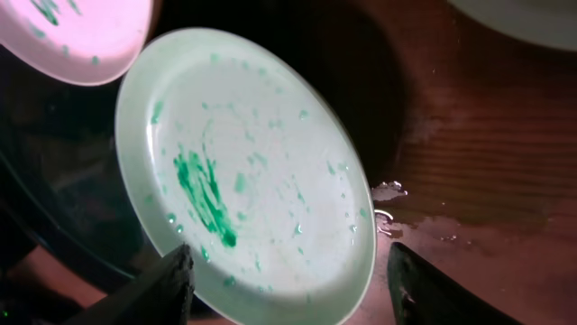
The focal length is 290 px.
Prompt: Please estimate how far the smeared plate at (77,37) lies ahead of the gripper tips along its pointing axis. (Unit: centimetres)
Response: 15 cm

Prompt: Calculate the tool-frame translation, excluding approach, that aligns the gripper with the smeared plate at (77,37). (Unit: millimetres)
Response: 147 mm to the left, 66 mm up

